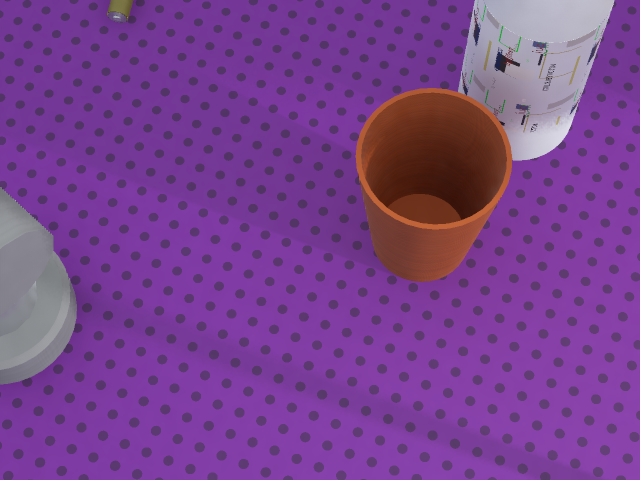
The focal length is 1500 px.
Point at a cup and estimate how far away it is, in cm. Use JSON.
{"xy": [430, 179], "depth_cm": 93.2}
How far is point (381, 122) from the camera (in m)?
0.855
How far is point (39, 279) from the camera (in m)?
0.892
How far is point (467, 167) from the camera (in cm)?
89.9
